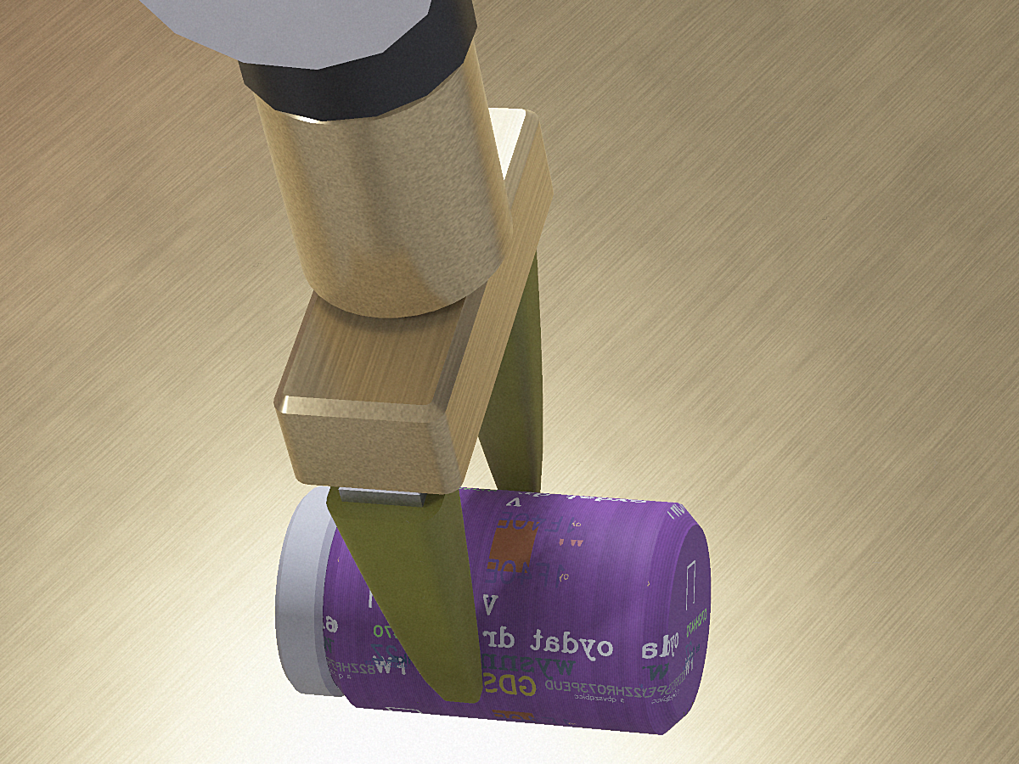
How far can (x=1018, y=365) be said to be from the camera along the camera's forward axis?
134.8 centimetres

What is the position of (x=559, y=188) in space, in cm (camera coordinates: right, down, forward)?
(1.9, -7.4, 140.5)

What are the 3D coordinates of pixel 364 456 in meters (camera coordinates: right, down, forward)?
(-0.038, 0.020, 0.969)

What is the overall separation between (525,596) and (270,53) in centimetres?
23.4

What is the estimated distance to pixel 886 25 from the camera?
1.463 metres

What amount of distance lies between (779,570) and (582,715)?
0.225m

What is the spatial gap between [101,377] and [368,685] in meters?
0.291

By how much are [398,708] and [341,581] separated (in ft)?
0.150

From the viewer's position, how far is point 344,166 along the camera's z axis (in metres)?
0.934

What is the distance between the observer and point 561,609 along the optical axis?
1.062m

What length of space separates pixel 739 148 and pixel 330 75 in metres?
0.527

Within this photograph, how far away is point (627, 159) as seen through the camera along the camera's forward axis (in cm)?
141.5

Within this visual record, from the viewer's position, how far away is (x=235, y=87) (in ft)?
4.723

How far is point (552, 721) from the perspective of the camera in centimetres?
108.5

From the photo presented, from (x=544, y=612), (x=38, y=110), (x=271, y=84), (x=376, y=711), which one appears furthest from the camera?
(x=38, y=110)

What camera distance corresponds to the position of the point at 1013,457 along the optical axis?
131.9 cm

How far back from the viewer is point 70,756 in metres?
1.235

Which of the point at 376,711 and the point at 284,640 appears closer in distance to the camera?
the point at 284,640

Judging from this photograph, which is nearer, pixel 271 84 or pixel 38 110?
pixel 271 84

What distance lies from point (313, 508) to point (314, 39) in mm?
247

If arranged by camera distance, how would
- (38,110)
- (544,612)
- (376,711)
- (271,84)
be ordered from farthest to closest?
(38,110) → (376,711) → (544,612) → (271,84)

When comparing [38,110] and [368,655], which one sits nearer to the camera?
[368,655]

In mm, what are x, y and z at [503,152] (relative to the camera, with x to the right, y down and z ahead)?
(-2, -64, 1015)
